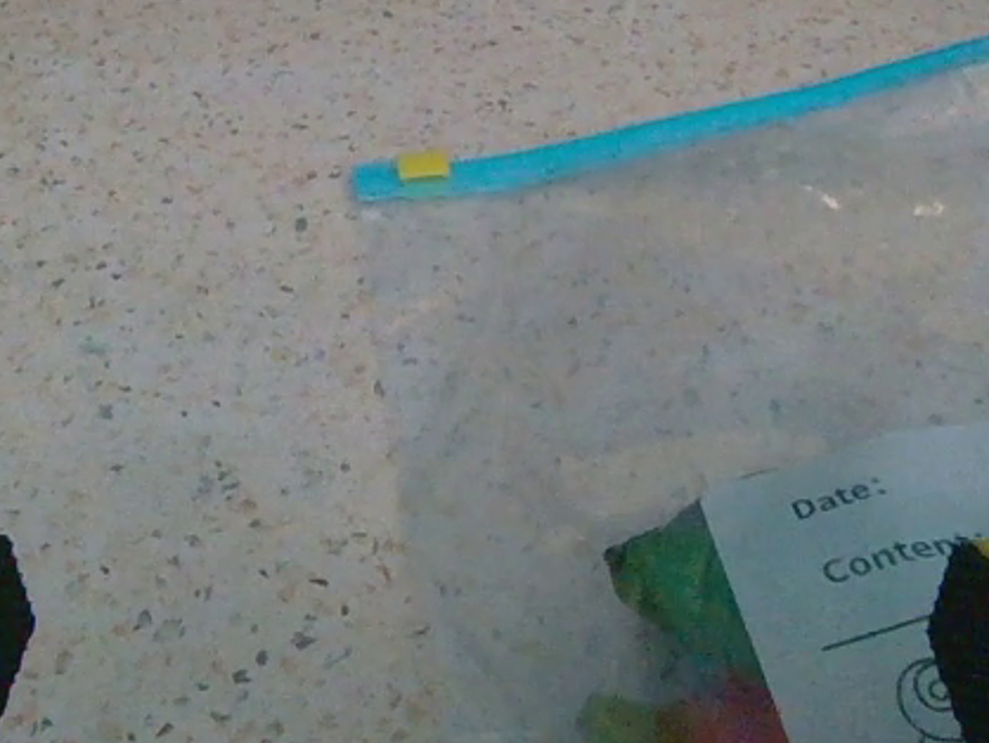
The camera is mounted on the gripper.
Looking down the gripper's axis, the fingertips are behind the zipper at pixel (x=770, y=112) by 0.21 metres.
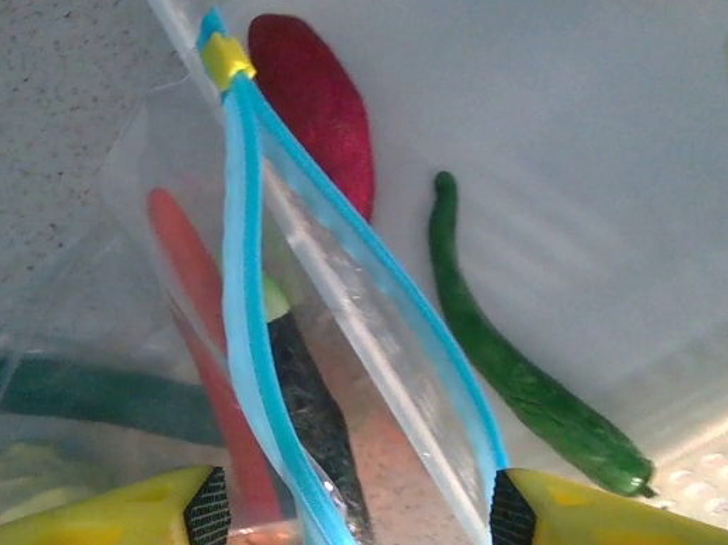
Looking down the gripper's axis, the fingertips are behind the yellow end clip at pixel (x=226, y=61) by 0.09 metres.
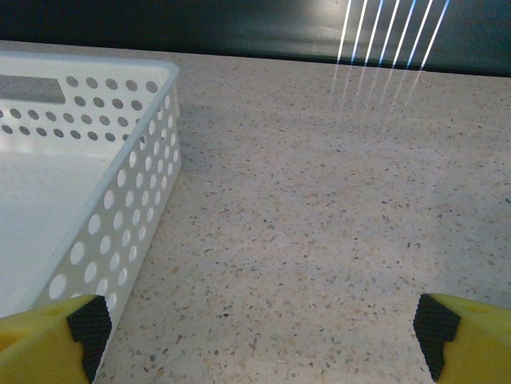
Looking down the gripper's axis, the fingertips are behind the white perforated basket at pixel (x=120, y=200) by 0.06 metres.
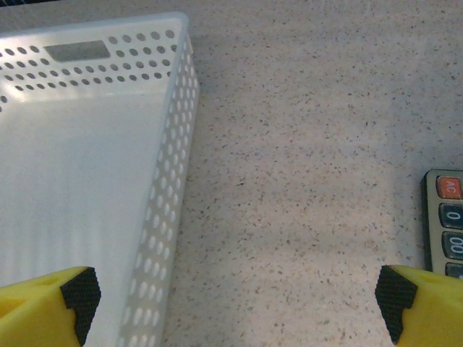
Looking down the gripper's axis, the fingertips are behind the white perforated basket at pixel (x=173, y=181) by 0.13 metres.
